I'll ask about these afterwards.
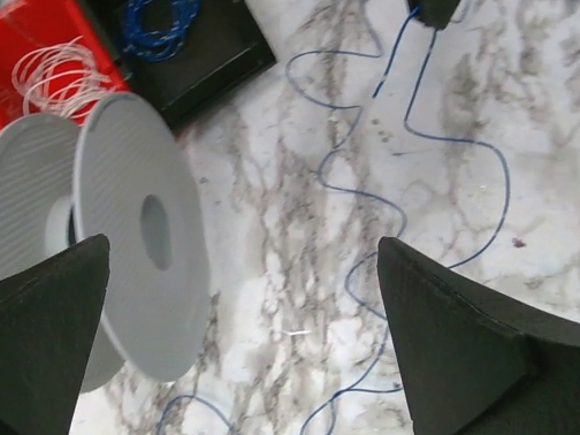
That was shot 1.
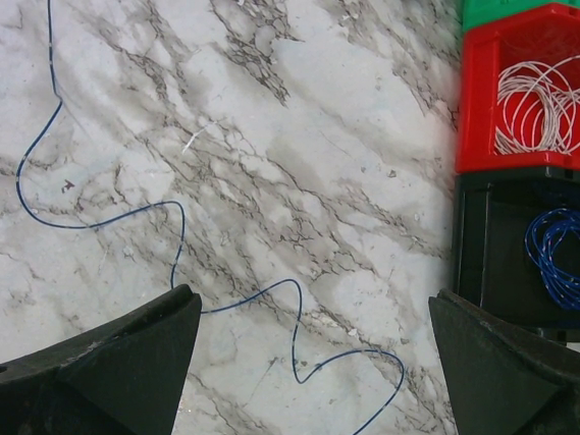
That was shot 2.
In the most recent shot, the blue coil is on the right.
